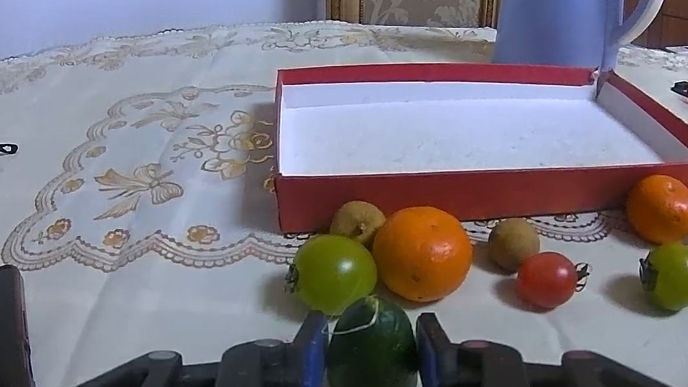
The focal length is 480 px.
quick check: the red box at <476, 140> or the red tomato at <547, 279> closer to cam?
In the depth comparison of the red box at <476, 140> and the red tomato at <547, 279>, the closer one is the red tomato.
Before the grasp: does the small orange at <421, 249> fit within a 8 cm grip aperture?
Yep
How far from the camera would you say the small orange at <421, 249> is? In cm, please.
From where the picture was taken, the small orange at <421, 249> is about 19.9 cm away.
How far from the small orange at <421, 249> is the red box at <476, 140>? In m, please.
The distance separating the red box at <476, 140> and the small orange at <421, 249> is roughly 0.177 m.
